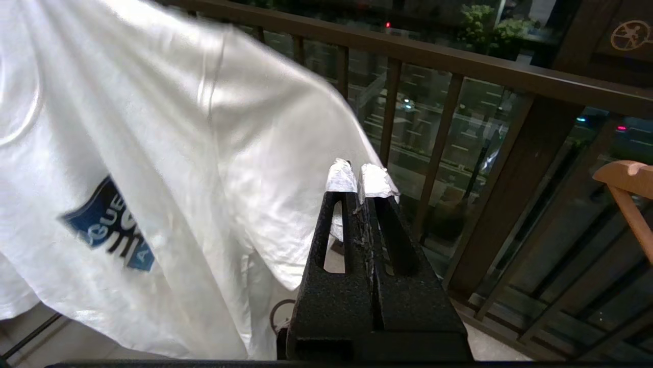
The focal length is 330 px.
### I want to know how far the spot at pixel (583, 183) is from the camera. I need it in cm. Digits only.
60.5

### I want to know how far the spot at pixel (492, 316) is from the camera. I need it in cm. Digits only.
94.8

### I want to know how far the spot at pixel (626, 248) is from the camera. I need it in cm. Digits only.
63.0

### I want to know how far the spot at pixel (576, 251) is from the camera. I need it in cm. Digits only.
70.5

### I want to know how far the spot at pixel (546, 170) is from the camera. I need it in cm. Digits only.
63.4

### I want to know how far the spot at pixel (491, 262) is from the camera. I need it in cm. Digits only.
85.8

